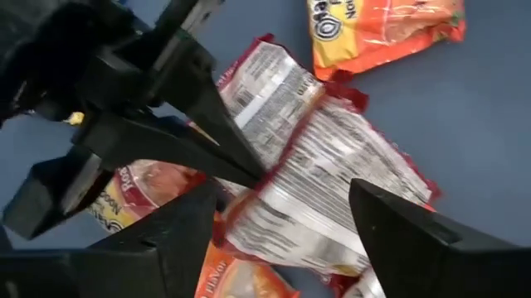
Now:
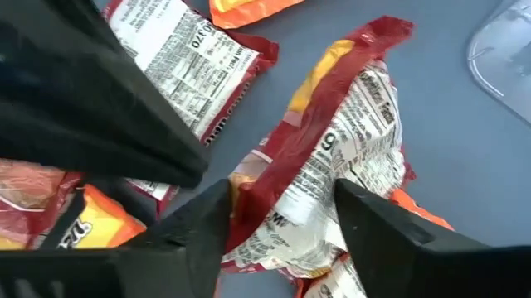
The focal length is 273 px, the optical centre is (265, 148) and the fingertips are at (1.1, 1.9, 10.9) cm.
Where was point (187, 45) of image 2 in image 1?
[293, 93]
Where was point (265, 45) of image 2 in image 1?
[356, 95]
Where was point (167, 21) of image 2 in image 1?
[278, 73]
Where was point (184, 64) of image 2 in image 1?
[289, 107]
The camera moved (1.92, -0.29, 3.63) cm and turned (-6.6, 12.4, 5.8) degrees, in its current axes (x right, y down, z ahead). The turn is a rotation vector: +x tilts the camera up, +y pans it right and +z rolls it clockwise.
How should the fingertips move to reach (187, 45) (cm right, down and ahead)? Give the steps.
In image 1: (293, 93)
Lens distortion: small
With the camera's turn undone = (293, 93) rotated by (6.6, -12.4, -5.8) degrees = (226, 59)
Shift in x = 226 - 187 = 39 px
Pixels from centre = 226 - 265 = -39 px
Depth = (focal length · move right - pixels from centre · move ahead) / shift = (273 · 1.92 - (-39) · 3.63) / 39 = (524.16 - (-141.57)) / 39 = 665.73 / 39 = 17.1 cm
Right of the camera = (x - centre x) · depth / focal length = (187 - 265) · 17.1 / 273 = -4.9 cm
Down from the camera = (y - centre y) · depth / focal length = (45 - 148) · 17.1 / 273 = -6.5 cm
From the fingertips = (right, down, depth) - fingertips = (-4.9, -6.5, 17.1) - (1.1, 1.9, 10.9) = (-6.0, -8.4, 6.2) cm
Between the fingers? no
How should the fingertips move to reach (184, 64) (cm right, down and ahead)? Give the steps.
In image 1: (289, 107)
Lens distortion: small
With the camera's turn undone = (289, 107) rotated by (6.6, -12.4, -5.8) degrees = (223, 74)
Shift in x = 223 - 184 = 39 px
Pixels from centre = 223 - 265 = -42 px
Depth = (focal length · move right - pixels from centre · move ahead) / shift = (273 · 1.92 - (-42) · 3.63) / 39 = (524.16 - (-152.46)) / 39 = 676.62 / 39 = 17.3 cm
Right of the camera = (x - centre x) · depth / focal length = (184 - 265) · 17.3 / 273 = -5.1 cm
Down from the camera = (y - centre y) · depth / focal length = (64 - 148) · 17.3 / 273 = -5.3 cm
From the fingertips = (right, down, depth) - fingertips = (-5.1, -5.3, 17.3) - (1.1, 1.9, 10.9) = (-6.2, -7.2, 6.4) cm
Between the fingers? no
